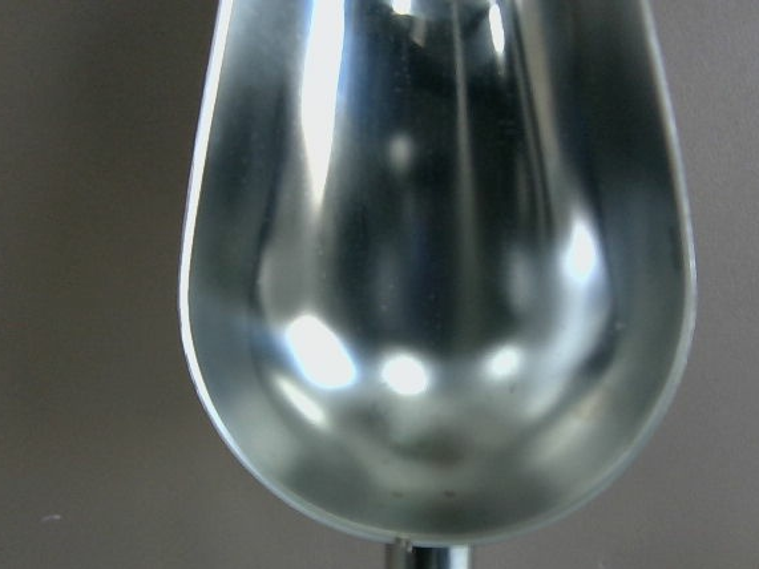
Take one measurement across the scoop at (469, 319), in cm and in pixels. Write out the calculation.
Physical span: about 12.8 cm
Edge pixels: (181, 319), (693, 319)
Span in pixels = 693 - 181 = 512 px
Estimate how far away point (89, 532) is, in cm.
21.4
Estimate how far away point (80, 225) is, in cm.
17.7
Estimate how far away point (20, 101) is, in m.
0.165
